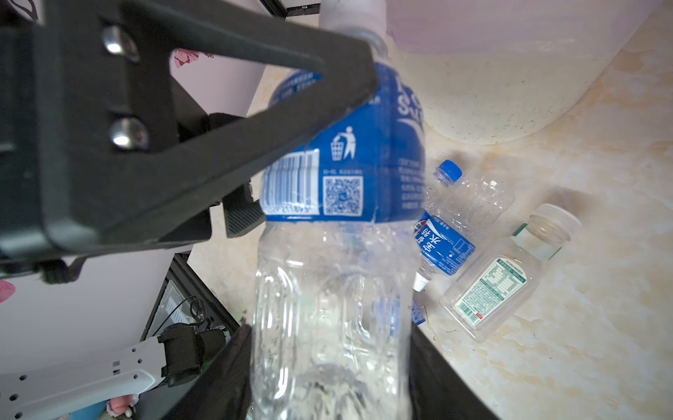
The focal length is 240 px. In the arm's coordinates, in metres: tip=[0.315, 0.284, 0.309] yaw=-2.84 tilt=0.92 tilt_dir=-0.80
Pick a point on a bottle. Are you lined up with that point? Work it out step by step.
Bottle: pixel (498, 282)
Spot straight below the gripper: (430, 297)
Gap right in the picture ≈ 0.079 m
Gap up in the picture ≈ 0.018 m
Picture right, in the arm's axes = (cos(yaw), sin(yaw)) = (cos(-2.84), sin(-2.84)) = (-0.955, -0.297)
Picture up, in the arm's axes = (-sin(yaw), cos(yaw)) = (0.297, -0.955)
Move = gap right · picture right + gap up · picture up = 0.079 · (-0.955, -0.297) + 0.018 · (0.297, -0.955) = (-0.070, -0.041) m
Target = tip + move = (0.315, 0.284) + (-0.070, -0.041) = (0.245, 0.243) m
Distance to move = √((-0.070)² + (-0.041)²) = 0.081 m
Lined up (within 0.02 m)? 0.081 ≥ 0.02, so no
